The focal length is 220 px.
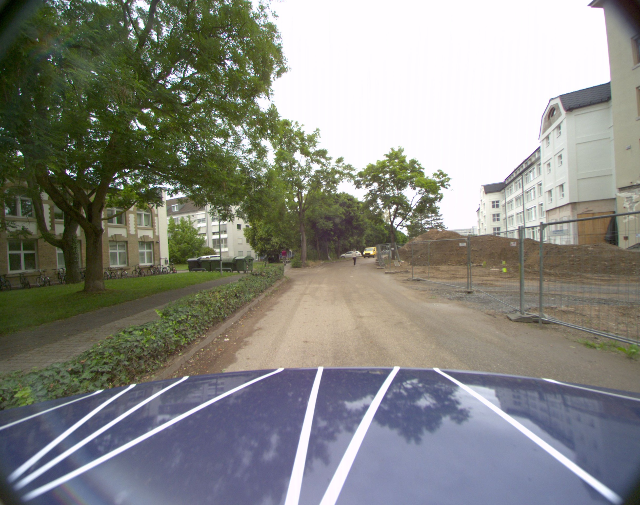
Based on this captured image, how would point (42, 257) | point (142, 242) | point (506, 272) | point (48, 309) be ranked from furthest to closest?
point (142, 242)
point (42, 257)
point (506, 272)
point (48, 309)

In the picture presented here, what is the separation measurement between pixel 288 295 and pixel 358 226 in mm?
27413

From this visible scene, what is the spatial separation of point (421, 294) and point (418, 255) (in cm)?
1606

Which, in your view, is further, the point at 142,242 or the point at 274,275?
the point at 142,242

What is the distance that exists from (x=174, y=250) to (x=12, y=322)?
33.2 metres

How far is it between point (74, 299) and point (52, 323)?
10.9ft

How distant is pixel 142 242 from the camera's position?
825 inches

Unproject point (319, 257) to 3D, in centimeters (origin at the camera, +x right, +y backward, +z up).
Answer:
(-25, -3097, -39)

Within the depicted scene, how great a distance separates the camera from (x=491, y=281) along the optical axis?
416 inches

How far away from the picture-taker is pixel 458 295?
821 cm

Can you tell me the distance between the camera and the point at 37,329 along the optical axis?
514 cm

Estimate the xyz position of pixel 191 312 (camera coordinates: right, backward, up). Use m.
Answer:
(-2.42, -4.20, -1.07)

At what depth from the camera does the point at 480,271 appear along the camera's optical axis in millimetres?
14043

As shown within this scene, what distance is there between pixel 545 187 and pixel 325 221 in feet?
114

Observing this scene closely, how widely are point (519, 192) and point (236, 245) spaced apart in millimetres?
66324

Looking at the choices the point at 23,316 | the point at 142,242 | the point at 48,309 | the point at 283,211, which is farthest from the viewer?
the point at 142,242

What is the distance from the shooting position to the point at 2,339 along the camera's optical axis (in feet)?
14.9

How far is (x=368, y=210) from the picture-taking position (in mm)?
22819

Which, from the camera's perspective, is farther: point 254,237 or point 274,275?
point 254,237

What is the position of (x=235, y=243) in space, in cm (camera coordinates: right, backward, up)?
(-1890, -4961, 258)

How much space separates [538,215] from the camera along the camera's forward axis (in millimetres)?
43763

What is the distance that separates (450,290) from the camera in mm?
9339
